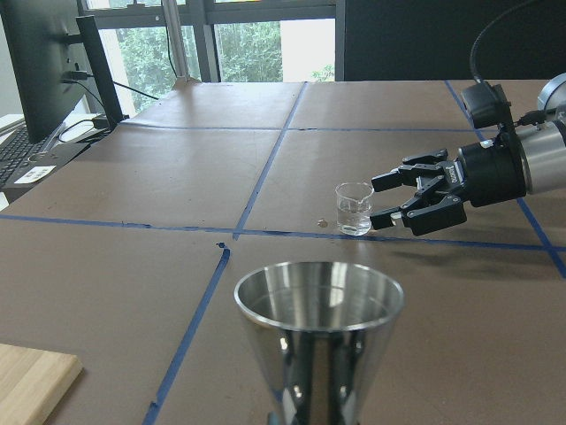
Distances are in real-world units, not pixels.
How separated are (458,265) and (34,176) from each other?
2.670 feet

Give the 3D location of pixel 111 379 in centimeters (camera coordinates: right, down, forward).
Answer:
(-15.8, 15.2, 37.9)

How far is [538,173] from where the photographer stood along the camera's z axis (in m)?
0.440

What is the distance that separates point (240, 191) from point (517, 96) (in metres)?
0.772

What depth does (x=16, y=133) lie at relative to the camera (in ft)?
4.033

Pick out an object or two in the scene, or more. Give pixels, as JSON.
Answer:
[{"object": "shiny cone", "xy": [318, 323]}]

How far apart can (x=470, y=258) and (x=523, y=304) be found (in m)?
0.082

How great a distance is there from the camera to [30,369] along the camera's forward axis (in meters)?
0.371

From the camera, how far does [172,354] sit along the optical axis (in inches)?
15.74

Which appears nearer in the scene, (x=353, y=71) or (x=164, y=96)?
(x=164, y=96)

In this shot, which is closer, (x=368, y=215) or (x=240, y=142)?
(x=368, y=215)

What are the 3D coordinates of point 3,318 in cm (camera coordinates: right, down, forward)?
(-31.0, 11.5, 45.3)

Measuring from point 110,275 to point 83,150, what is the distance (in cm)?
55.1

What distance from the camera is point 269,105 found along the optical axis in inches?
41.87

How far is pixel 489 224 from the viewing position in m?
0.555

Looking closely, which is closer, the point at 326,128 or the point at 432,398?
the point at 432,398

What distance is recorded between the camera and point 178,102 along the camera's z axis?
112.5 centimetres

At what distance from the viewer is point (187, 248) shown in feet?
1.796
